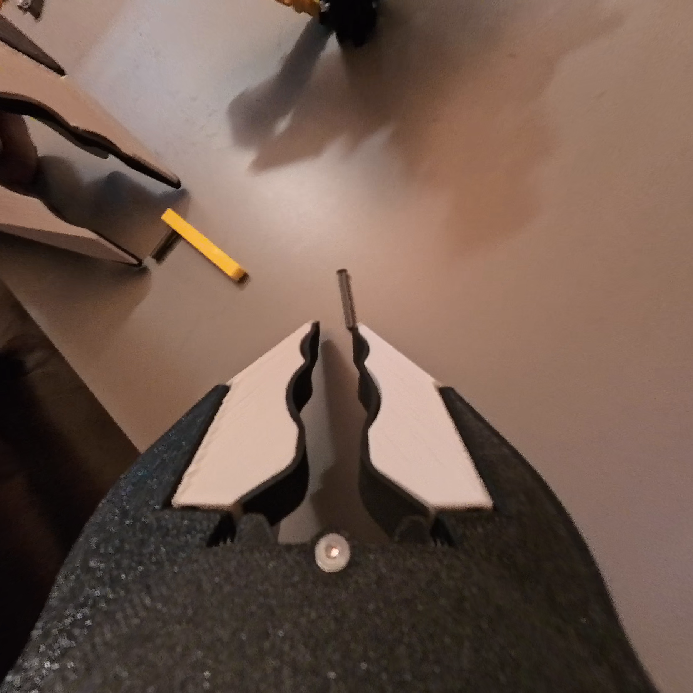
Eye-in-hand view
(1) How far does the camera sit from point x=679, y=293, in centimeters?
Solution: The camera is 13.0 cm from point x=679, y=293.
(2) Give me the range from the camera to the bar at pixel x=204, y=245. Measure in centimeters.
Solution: Roughly 18.1 cm from the viewpoint.
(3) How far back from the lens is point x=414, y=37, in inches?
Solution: 7.2 in from the camera.
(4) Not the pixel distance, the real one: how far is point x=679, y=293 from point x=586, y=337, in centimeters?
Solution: Roughly 3.8 cm in a straight line.
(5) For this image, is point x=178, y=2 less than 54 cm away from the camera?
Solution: yes
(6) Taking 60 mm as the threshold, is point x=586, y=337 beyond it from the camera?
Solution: yes
